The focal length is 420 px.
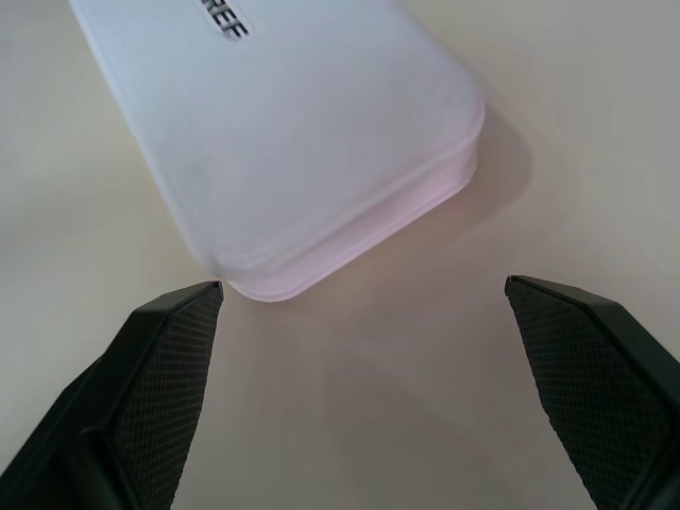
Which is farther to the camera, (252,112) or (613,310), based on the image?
(252,112)

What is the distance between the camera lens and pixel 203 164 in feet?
0.352

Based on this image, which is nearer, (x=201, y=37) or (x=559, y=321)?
(x=559, y=321)

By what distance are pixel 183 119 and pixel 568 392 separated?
11.2cm

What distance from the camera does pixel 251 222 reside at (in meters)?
0.098

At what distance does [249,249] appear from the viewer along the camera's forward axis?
0.317 feet

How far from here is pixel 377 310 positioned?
116mm

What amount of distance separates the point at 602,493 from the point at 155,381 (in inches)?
2.86

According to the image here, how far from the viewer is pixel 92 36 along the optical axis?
136 millimetres

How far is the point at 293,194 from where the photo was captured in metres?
0.100

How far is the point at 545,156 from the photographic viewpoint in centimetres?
12.6

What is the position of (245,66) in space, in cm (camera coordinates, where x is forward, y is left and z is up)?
(11.8, 2.5, 5.3)

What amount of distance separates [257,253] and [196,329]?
0.022m

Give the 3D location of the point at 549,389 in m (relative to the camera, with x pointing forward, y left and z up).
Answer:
(0.081, -0.042, -0.026)

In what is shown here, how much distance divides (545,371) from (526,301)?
1.6 centimetres

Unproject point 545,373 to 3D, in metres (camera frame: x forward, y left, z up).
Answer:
(0.084, -0.042, -0.024)

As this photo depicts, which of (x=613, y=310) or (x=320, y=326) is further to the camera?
(x=320, y=326)

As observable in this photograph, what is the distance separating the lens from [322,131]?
0.106 meters

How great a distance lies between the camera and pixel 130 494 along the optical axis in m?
0.057

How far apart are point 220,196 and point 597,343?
0.276ft

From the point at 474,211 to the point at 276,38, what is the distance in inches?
3.02
